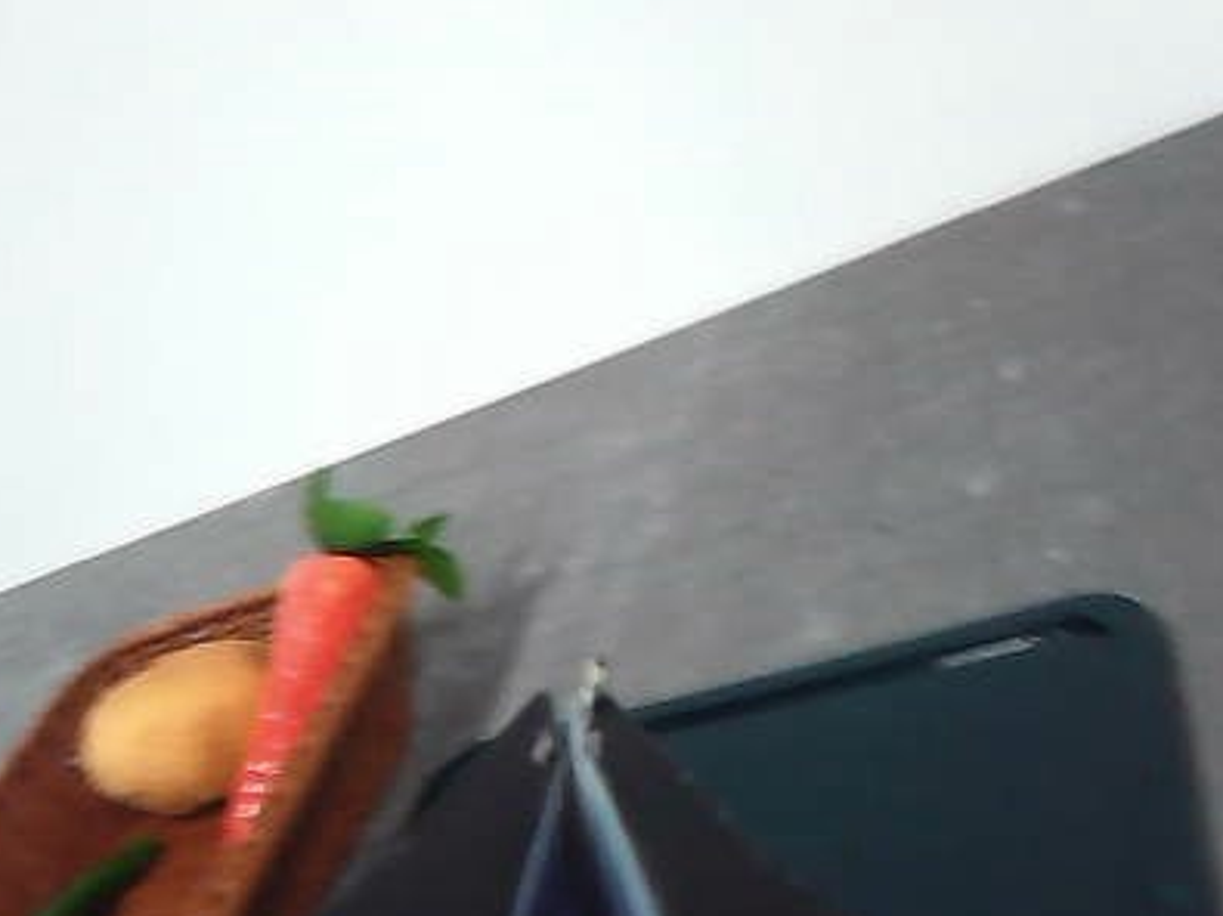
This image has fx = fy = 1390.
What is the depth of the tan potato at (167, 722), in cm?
54.1
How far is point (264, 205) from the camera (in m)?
0.82
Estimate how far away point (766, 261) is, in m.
0.78
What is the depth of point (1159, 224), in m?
0.63
